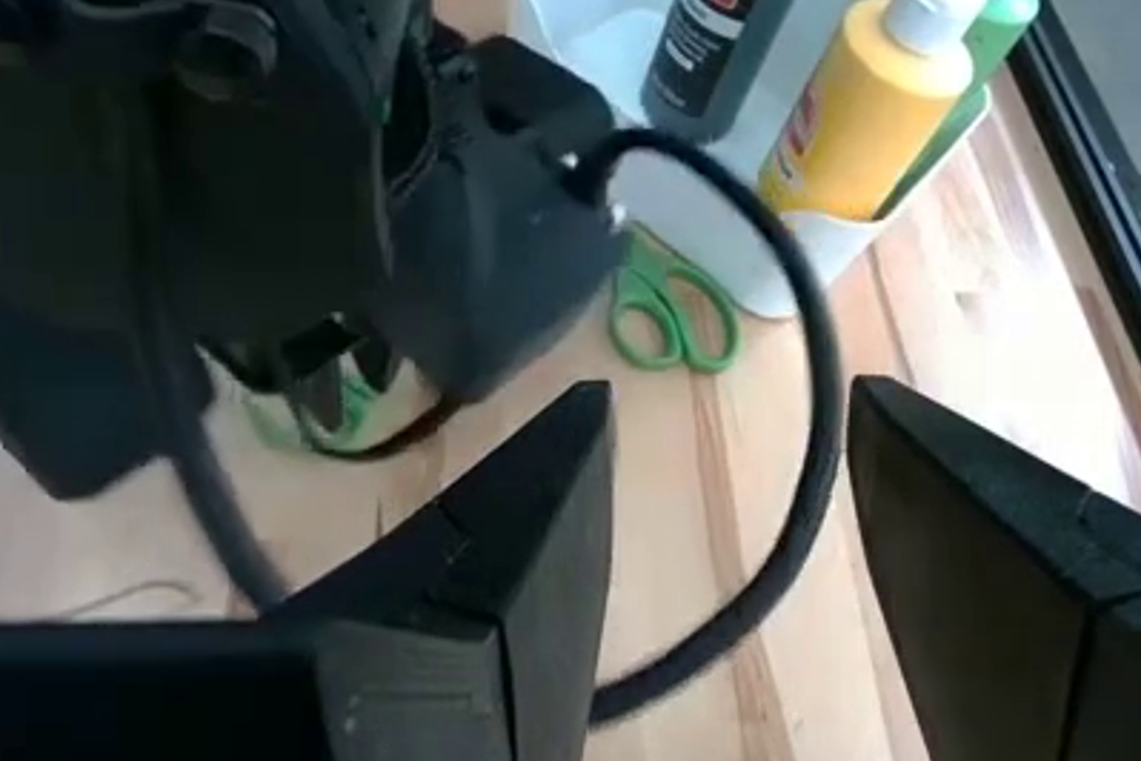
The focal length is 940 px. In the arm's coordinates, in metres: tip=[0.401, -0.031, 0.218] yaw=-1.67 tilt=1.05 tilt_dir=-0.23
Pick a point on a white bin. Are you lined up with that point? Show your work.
White bin: at (587, 7)
Where the gripper would land if lowered straight down: below the picture
Error right in the picture ≈ -0.006 m
Error up in the picture ≈ 0.342 m
Picture right, in the arm's axes = (cos(yaw), sin(yaw)) = (cos(-1.67), sin(-1.67)) = (-0.099, -0.995)
Picture up, in the arm's axes = (-sin(yaw), cos(yaw)) = (0.995, -0.099)
Move = error right × picture right + error up × picture up = -0.006 × (-0.099, -0.995) + 0.342 × (0.995, -0.099) = (0.341, -0.028) m
Target = tip + move = (0.401, -0.031) + (0.341, -0.028) = (0.742, -0.059) m
Distance to move = √(0.341² + (-0.028)²) = 0.342 m
Lined up (within 0.02 m)? 0.342 ≥ 0.02, so no
